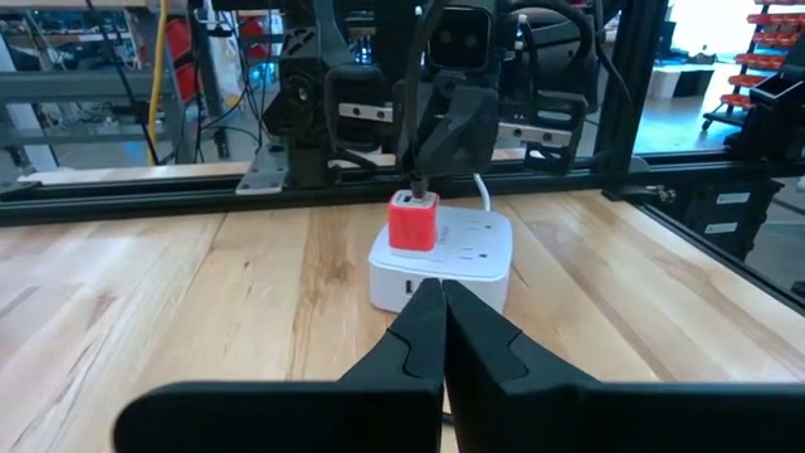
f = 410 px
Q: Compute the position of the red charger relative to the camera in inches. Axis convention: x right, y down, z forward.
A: [0.2, -0.1, 10.7]
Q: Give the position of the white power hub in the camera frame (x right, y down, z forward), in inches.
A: [1.0, 0.7, 10.8]
